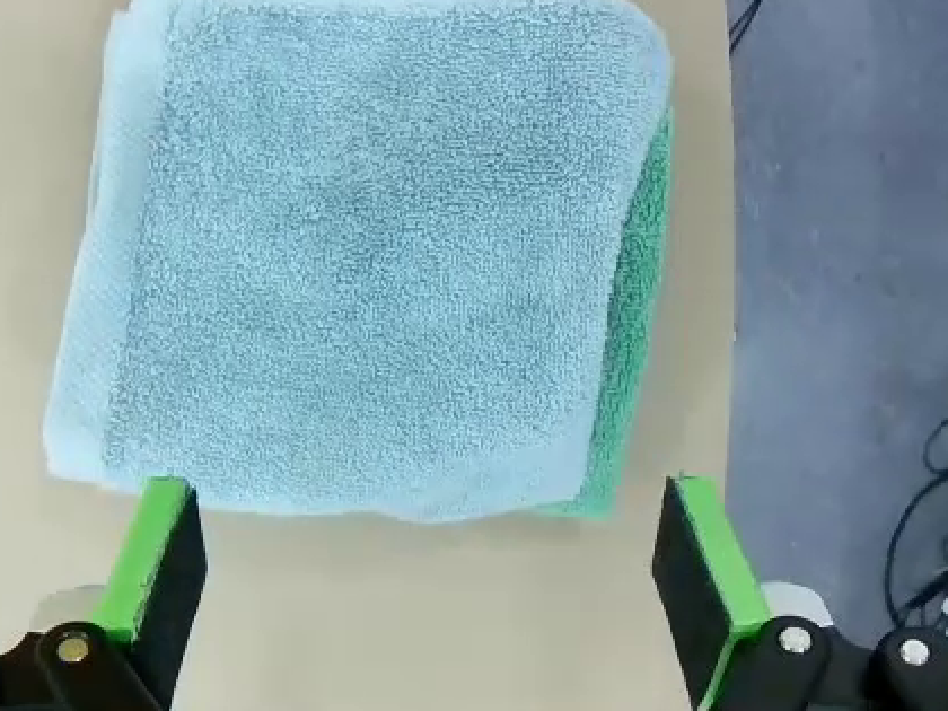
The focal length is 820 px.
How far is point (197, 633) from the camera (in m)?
0.33
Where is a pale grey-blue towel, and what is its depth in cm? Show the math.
Position in the image: (366, 258)
Opposite edges: (91, 203), (658, 287)
Apparent size = sqrt((658 - 91)^2 + (287 - 203)^2) = 573 px
Actual size: about 19.4 cm
Depth = focal length * actual size / apparent size = 820 * 19.4 / 573 = 27.8 cm
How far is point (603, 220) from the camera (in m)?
0.26
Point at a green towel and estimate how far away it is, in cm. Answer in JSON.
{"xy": [637, 294], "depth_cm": 27.8}
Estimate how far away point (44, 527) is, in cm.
32.0
